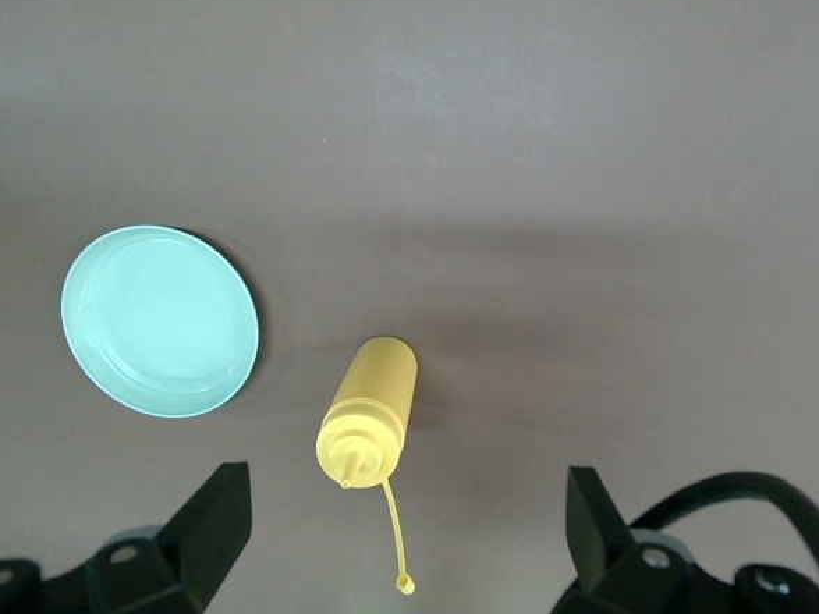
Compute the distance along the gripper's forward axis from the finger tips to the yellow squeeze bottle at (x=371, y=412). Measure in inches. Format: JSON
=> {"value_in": 8.9}
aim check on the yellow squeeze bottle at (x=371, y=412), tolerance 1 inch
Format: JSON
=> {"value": false}
